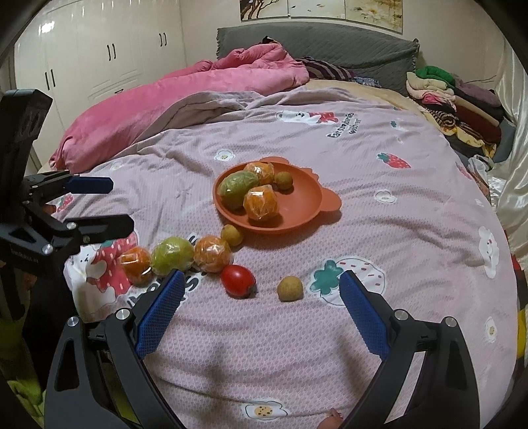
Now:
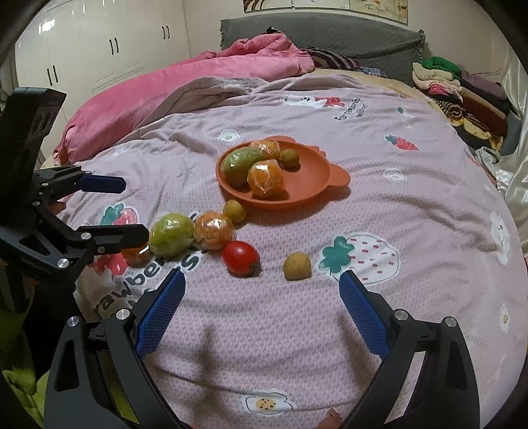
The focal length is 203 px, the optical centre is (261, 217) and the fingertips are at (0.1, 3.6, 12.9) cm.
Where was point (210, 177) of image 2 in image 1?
[207, 199]
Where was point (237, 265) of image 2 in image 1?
[234, 287]
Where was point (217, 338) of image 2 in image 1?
[219, 354]
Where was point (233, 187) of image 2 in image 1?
[229, 211]
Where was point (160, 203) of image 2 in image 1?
[159, 224]
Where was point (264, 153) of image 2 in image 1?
[259, 176]
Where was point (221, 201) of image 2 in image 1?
[219, 225]
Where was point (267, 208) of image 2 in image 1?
[262, 233]
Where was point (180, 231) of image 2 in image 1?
[181, 255]
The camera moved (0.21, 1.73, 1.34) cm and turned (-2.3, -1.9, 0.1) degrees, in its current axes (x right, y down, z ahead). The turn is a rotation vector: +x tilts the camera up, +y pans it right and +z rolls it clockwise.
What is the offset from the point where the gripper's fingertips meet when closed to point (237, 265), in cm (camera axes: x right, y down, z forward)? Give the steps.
Match in image 1: (234, 287)
Lens distortion: too large to triangulate
Depth ≈ 16.6 cm
Right of the camera = (x - centre x) · depth / focal length = (237 - 261) · 16.6 / 203 = -2.0 cm
Down from the camera = (y - centre y) · depth / focal length = (265 - 217) · 16.6 / 203 = 3.9 cm
Offset = (right, down, depth) - fingertips = (-2.0, 3.9, 16.6) - (0.1, 3.6, 12.9) = (-2.1, 0.3, 3.7) cm
Between the fingers? no
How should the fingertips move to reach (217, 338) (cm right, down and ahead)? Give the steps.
Match in image 1: (219, 354)
Lens distortion: too large to triangulate
Depth ≈ 12.9 cm
Right of the camera ≈ -3.2 cm
Down from the camera ≈ 9.0 cm
Offset = (right, down, depth) - fingertips = (-3.2, 9.0, 12.9) - (0.1, 3.6, 12.9) = (-3.3, 5.4, 0.0) cm
Between the fingers? no
